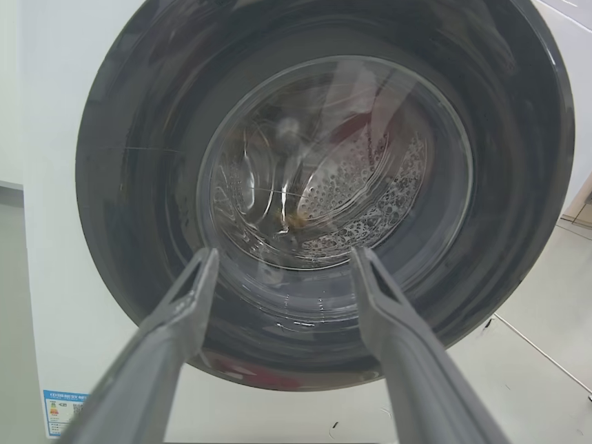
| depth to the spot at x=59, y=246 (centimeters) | 32.2 |
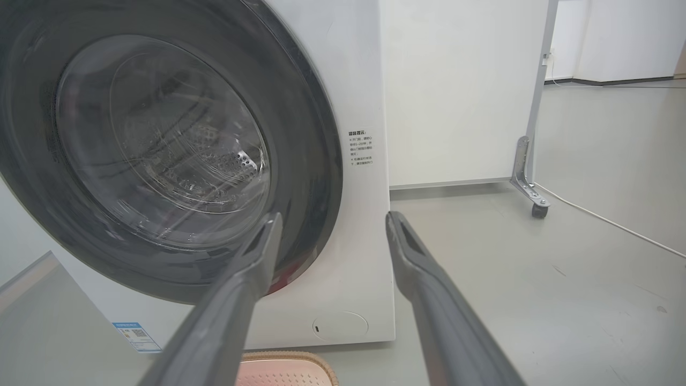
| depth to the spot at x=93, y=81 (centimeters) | 32.6 |
